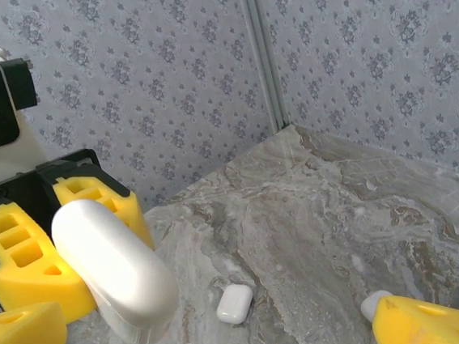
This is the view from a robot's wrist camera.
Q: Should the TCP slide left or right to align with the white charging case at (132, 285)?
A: left
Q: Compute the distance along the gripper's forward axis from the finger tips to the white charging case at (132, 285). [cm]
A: 1.5
